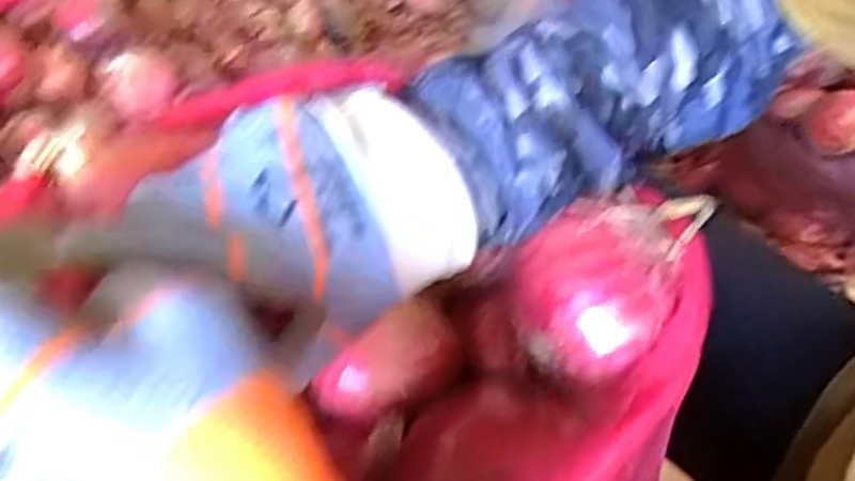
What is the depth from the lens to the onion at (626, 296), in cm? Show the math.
Opposite edges: (538, 368), (713, 199)
True span across the line of sight ≈ 10.0 cm
Apparent span = √((713 - 538)² + (368 - 199)²) = 243 px
Focal length ≈ 820 px
Depth = focal length × true span / apparent span = 820 × 10.0 / 243 = 33.7 cm
